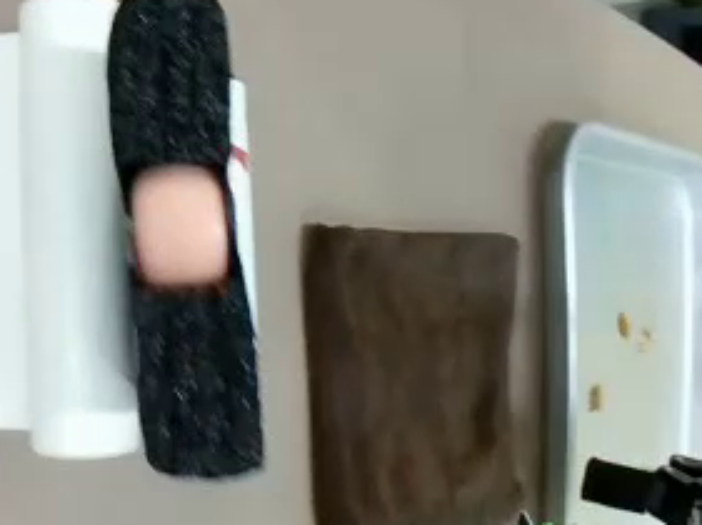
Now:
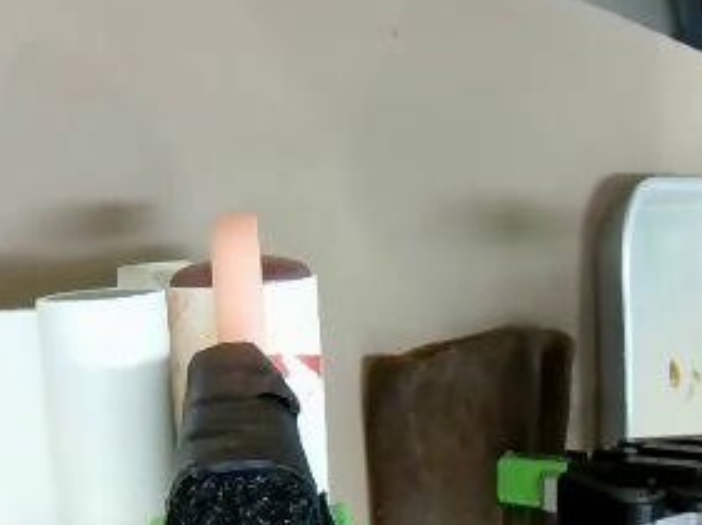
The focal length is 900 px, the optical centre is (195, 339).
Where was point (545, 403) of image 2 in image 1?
[486, 307]
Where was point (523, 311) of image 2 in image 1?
[465, 220]
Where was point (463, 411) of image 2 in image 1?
[404, 293]
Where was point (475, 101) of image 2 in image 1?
[421, 22]
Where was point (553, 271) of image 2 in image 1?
[495, 191]
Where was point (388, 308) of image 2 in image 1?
[333, 183]
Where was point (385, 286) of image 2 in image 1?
[331, 162]
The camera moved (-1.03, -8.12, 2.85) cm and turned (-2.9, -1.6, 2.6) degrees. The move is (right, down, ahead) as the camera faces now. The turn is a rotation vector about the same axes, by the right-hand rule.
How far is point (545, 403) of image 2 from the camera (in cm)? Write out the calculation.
Same point in image 1: (486, 307)
Lens distortion: too large to triangulate
Depth ≈ 44.0 cm
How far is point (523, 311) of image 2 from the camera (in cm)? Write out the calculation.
Same point in image 1: (465, 220)
Lens distortion: too large to triangulate
Depth ≈ 44.0 cm
